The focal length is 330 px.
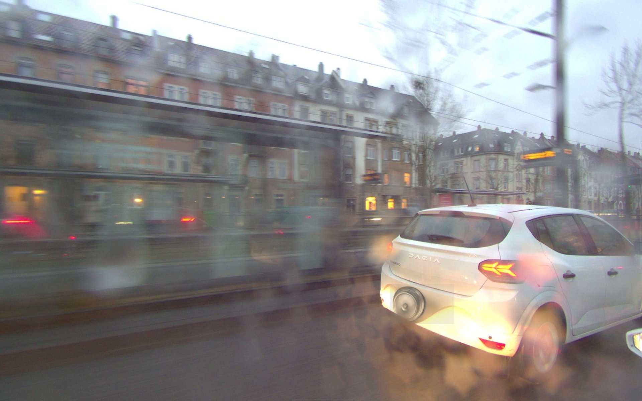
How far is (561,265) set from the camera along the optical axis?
3075mm

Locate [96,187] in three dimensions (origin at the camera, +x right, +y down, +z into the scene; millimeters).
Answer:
(-2730, -179, 3957)

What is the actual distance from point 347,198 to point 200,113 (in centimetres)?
270

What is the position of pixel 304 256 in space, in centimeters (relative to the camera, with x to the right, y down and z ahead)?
(-32, 86, 548)

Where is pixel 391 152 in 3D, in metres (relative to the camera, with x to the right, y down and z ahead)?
(9.91, -7.09, 48.04)

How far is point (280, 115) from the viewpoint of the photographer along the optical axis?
17.2 feet

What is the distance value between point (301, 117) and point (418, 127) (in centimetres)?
325

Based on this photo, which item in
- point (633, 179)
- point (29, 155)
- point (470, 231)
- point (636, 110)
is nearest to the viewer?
point (470, 231)

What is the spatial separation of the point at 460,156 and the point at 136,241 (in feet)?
230

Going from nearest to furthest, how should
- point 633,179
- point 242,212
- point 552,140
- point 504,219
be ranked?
point 504,219 < point 242,212 < point 552,140 < point 633,179

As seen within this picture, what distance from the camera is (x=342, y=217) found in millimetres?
5722

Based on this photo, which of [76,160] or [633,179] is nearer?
[633,179]

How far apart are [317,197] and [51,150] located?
33442mm

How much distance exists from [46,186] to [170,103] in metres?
12.8

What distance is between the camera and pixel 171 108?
14.3ft

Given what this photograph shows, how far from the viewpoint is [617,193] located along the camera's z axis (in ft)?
44.9

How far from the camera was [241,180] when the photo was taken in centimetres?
486

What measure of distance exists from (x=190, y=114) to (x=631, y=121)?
17286mm

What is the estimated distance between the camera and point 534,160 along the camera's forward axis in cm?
1176

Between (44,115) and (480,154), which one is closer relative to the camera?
(44,115)

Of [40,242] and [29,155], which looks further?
[29,155]

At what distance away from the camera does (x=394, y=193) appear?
49.1 meters

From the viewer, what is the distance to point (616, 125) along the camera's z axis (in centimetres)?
1356
